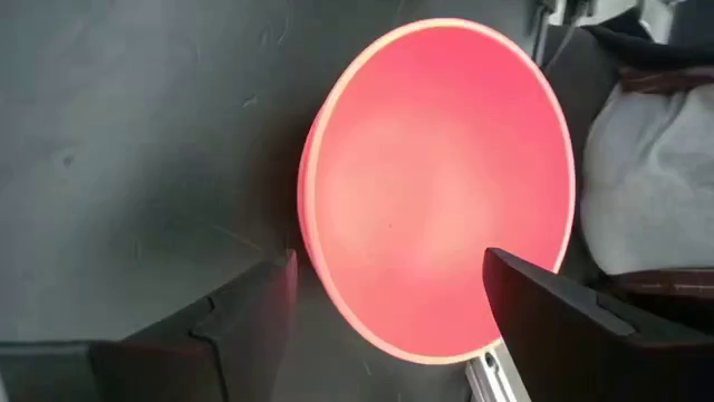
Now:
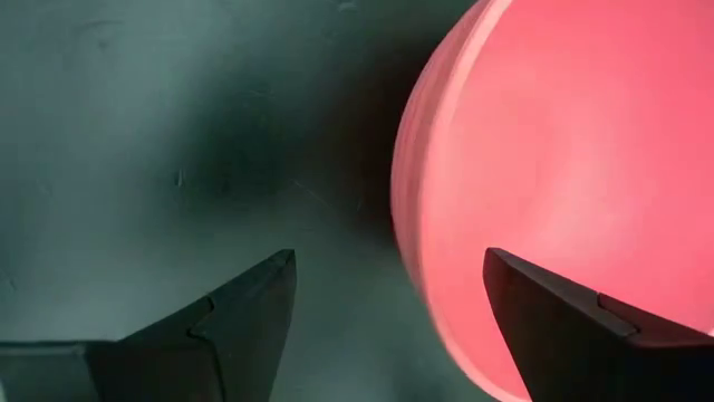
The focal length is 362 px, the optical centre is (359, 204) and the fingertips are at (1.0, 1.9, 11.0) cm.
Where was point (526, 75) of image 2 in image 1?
[385, 127]
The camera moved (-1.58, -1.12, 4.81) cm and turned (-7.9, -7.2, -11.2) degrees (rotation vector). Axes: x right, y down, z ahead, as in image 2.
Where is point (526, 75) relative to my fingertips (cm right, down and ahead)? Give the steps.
In image 1: (385, 127)
Lens distortion: small
Without the rotation = (385, 127) rotated by (7.9, 7.2, 11.2) degrees = (454, 83)
Shift in x = 454 − 526 = -72 px
Pixels from centre = 454 − 359 = 95 px
Depth = (focal length × move right − pixels from centre × move ahead) / shift = (362 × (-1.58) − 95 × 4.81) / (-72) = (-571.96 − 456.95) / (-72) = -1028.91 / (-72) = 14.3 cm
Right of the camera = (x − centre x) × depth / focal length = (526 − 359) × 14.3 / 362 = 6.6 cm
Down from the camera = (y − centre y) × depth / focal length = (75 − 204) × 14.3 / 362 = -5.1 cm
From the fingertips = (right, down, depth) − fingertips = (6.6, -5.1, 14.3) − (1.0, 1.9, 11.0) = (5.6, -7.0, 3.3) cm
Would closing now pinch that exact spot? no
